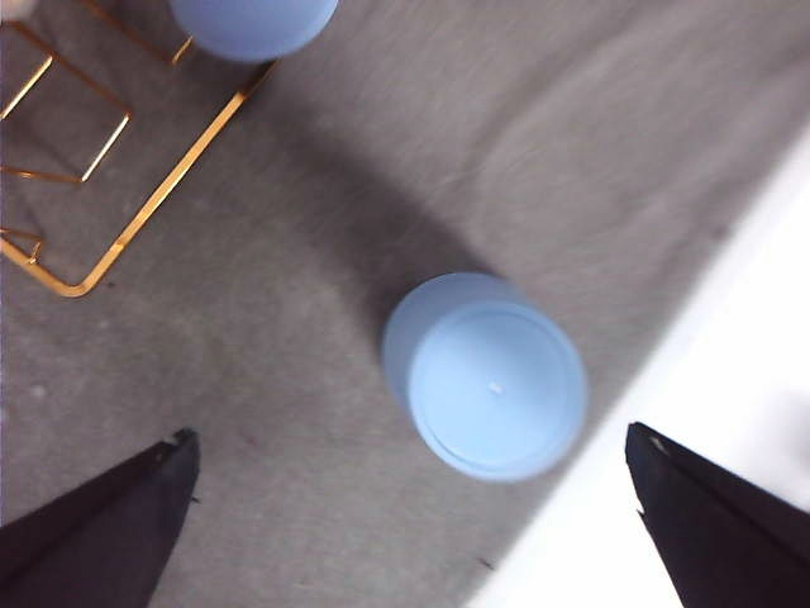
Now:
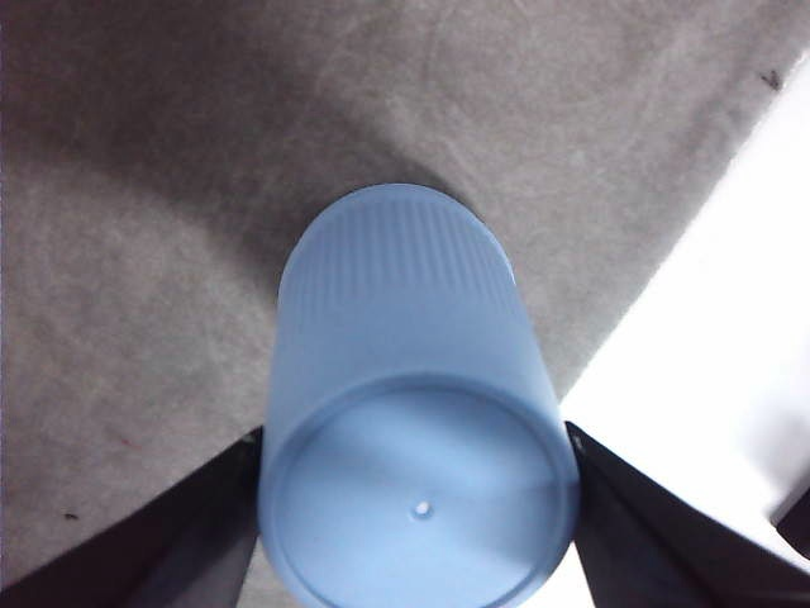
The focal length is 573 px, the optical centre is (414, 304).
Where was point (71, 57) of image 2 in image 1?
[279, 182]
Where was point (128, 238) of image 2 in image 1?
[287, 294]
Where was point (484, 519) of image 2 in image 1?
[524, 392]
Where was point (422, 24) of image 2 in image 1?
[489, 182]
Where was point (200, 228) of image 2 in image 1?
[334, 292]
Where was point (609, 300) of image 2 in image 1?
[615, 374]
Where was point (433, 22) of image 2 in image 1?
[497, 181]
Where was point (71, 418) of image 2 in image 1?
[214, 421]
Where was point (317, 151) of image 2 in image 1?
[418, 250]
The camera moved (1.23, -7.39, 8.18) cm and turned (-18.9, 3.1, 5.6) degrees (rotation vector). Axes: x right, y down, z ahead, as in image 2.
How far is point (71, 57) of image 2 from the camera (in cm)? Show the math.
In image 1: (279, 182)
Lens distortion: small
With the camera's turn undone = (279, 182) rotated by (18.9, -3.1, -5.6) degrees = (201, -24)
Disparity in x = 201 - 71 = 130 px
Pixels from centre = 201 - 414 = -213 px
Depth = (focal length × move right - pixels from centre × move ahead) / disparity = (573 × 1.23 - (-213) × 8.18) / 130 = (704.79 - (-1742.34)) / 130 = 2447.13 / 130 = 18.8 cm
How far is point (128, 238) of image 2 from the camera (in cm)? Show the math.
In image 1: (287, 294)
Lens distortion: small
With the camera's turn undone = (287, 294) rotated by (18.9, -3.1, -5.6) degrees = (235, 111)
Disparity in y = 111 - 238 = -127 px
Pixels from centre = 111 - 304 = -193 px
Depth = (focal length × move down - pixels from centre × move ahead) / disparity = (573 × (-7.39) - (-193) × 8.18) / (-127) = (-4234.47 - (-1578.74)) / (-127) = -2655.73 / (-127) = 20.9 cm
